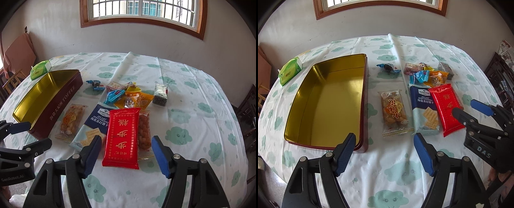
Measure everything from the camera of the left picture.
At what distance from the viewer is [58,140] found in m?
0.172

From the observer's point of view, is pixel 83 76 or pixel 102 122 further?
pixel 83 76

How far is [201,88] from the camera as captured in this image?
1.038 feet

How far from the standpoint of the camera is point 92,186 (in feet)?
0.405

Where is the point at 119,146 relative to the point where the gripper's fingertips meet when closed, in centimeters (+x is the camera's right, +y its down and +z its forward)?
(-1.2, 2.2, 2.4)

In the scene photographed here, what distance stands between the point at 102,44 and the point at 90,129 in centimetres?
128.3

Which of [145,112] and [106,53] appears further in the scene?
[106,53]

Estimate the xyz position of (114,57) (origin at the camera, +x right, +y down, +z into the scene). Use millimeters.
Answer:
(-61, -279, 464)

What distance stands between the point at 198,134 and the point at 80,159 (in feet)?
0.809

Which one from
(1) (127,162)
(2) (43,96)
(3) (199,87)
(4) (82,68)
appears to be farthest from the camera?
(4) (82,68)

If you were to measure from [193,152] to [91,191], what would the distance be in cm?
21.0

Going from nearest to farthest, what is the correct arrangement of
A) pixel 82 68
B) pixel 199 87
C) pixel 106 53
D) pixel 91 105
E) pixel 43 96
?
pixel 91 105, pixel 43 96, pixel 199 87, pixel 82 68, pixel 106 53

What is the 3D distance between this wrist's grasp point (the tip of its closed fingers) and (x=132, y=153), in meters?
0.034

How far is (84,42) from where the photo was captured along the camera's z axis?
105.1cm

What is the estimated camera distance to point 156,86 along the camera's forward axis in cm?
25.2

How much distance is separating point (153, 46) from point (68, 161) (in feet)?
4.084

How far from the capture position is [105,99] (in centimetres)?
25.2

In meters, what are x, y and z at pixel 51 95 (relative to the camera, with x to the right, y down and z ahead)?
(-0.265, -0.054, 0.271)

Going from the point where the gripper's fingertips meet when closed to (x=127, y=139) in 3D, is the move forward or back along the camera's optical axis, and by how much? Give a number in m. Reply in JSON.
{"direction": "forward", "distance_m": 0.026}

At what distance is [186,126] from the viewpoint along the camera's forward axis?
203mm

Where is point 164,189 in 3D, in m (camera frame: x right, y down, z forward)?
(0.066, 0.136, 0.118)

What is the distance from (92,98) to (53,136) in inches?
5.71

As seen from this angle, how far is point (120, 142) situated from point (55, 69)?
52.3cm

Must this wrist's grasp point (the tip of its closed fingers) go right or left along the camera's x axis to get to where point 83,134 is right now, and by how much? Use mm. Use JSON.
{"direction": "left", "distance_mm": 80}

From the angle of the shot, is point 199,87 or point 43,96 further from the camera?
point 199,87

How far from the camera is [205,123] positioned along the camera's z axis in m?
0.208

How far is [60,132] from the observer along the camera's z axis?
174mm
